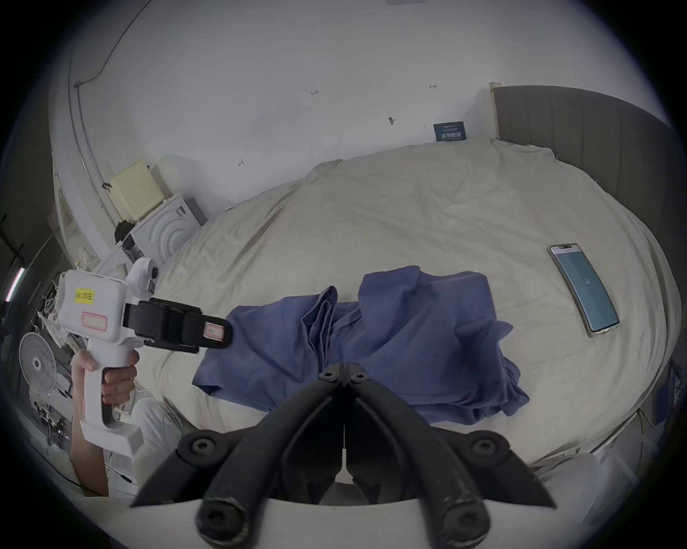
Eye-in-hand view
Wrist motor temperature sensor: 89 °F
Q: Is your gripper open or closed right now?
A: My gripper looks closed, with its black fingertips together.
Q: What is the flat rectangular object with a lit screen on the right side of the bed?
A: It is a smartphone.
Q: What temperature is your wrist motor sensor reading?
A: 89 °F
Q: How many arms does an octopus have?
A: An octopus has eight arms.
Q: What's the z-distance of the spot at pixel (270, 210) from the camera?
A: 72.9 cm
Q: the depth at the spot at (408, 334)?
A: 17.0 cm
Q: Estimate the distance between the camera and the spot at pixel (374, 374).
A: 15.7 cm
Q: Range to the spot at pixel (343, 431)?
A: 8.2 cm
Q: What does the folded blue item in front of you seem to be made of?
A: It seems to be made of soft woven fabric.
